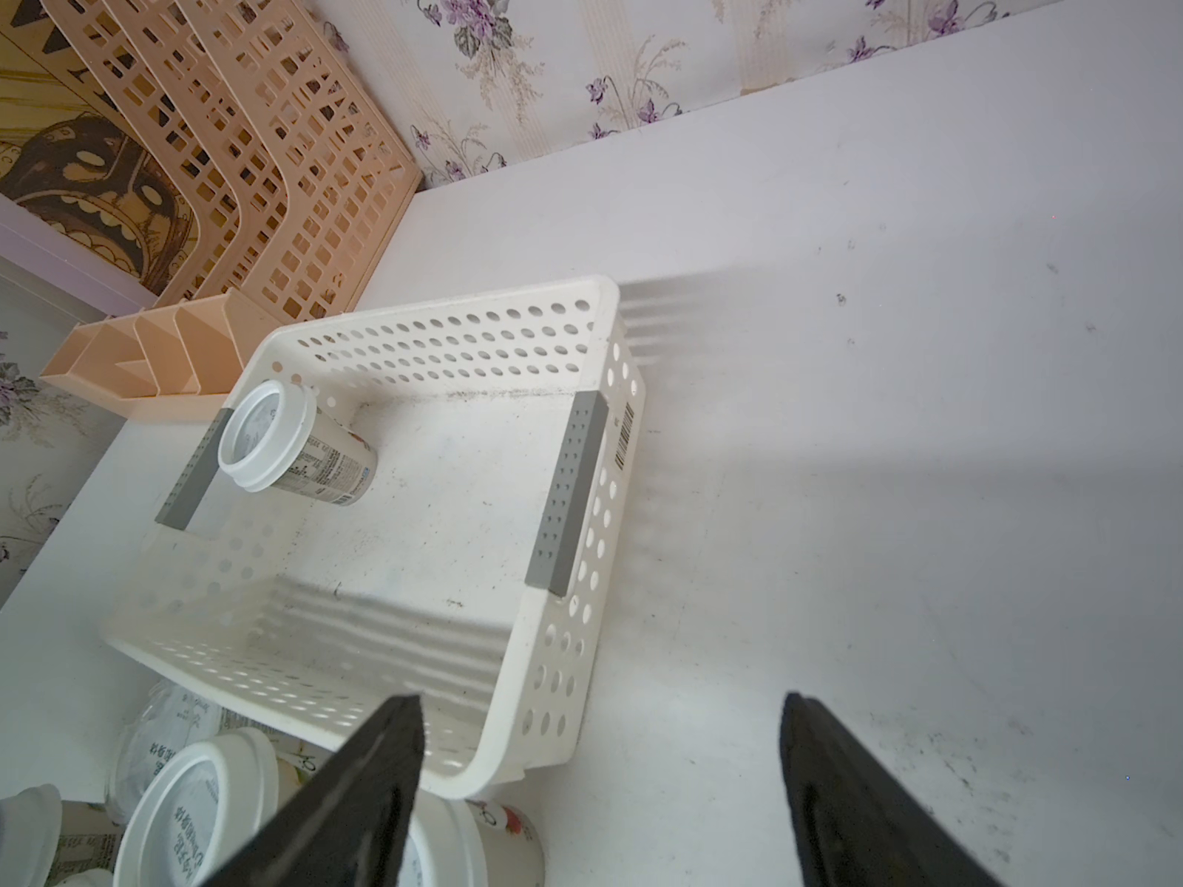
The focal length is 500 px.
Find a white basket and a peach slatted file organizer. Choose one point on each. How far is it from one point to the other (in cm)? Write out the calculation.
White basket: pixel (332, 607), depth ≈ 33.2 cm
Peach slatted file organizer: pixel (174, 155), depth ≈ 51.3 cm
Gap across the image ≈ 45.8 cm
Depth gap = 51.3 − 33.2 = 18.1 cm
Straight-line distance = √(gap across the image² + depth gap²) = √(45.8² + 18.1²) = 49.2 cm
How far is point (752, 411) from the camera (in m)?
0.273
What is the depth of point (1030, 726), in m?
0.174
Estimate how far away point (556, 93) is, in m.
0.501
